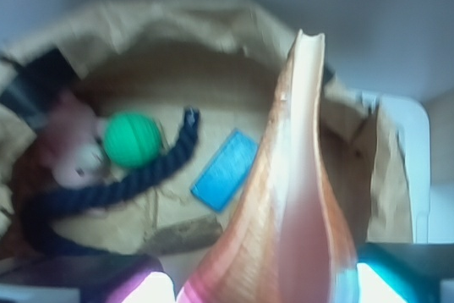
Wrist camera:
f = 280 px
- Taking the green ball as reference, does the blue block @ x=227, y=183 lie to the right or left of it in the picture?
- right
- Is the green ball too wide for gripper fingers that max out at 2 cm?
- yes
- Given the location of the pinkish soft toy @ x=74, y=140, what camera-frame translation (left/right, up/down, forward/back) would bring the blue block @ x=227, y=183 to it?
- 9.4 cm to the left; 2.8 cm up; 4.2 cm back
